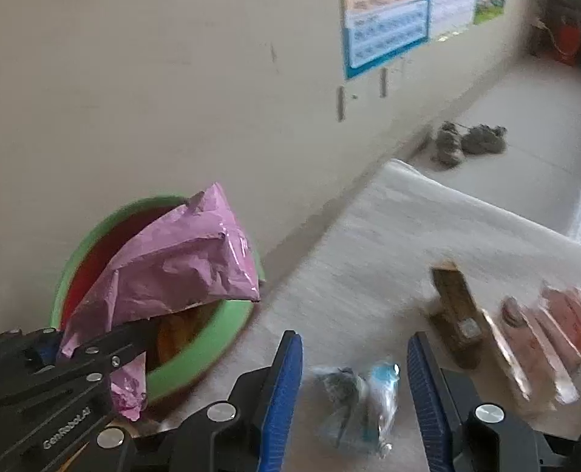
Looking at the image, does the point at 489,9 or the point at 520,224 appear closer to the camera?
the point at 520,224

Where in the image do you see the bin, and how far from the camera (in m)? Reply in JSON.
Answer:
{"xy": [207, 359], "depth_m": 0.282}

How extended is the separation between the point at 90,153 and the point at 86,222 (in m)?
0.100

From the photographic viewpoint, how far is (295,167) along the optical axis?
2.599 feet

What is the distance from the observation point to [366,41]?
756mm

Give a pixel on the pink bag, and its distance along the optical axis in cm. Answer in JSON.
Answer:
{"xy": [169, 273], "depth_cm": 18.0}

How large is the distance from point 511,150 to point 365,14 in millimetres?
797

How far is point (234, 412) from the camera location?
77 millimetres

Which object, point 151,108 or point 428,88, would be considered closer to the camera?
point 151,108

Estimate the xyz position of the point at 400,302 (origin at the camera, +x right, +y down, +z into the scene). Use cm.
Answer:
(9.9, 6.0, 32.3)

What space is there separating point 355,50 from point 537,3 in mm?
1931

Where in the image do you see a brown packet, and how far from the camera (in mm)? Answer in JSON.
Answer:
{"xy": [458, 323], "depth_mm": 250}

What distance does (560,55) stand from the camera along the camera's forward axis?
5.643 ft

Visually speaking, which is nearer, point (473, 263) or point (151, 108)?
point (473, 263)

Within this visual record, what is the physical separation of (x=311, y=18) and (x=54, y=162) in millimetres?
500

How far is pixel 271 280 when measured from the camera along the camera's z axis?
90.0 centimetres

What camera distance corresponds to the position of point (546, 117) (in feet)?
4.233

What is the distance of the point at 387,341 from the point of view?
30.0cm

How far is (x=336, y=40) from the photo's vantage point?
687 millimetres

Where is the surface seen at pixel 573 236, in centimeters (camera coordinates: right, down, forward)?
(80.5, -0.8, 84.8)
